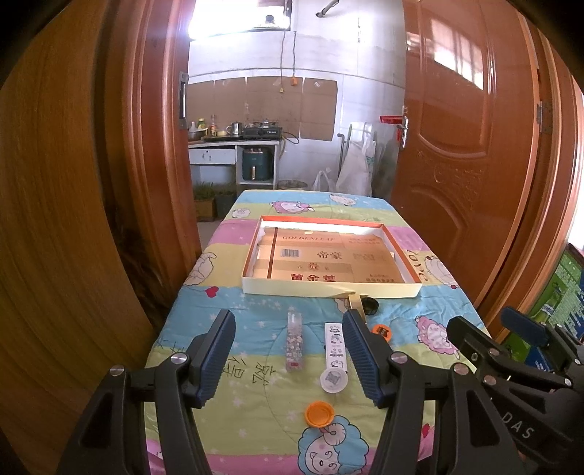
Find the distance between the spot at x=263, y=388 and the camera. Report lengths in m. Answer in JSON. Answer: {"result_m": 0.216}
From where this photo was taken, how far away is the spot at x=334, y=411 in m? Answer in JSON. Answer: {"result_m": 0.196}
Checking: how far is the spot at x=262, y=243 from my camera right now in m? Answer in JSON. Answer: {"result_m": 0.465}
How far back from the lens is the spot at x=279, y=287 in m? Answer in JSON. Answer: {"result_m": 0.333}
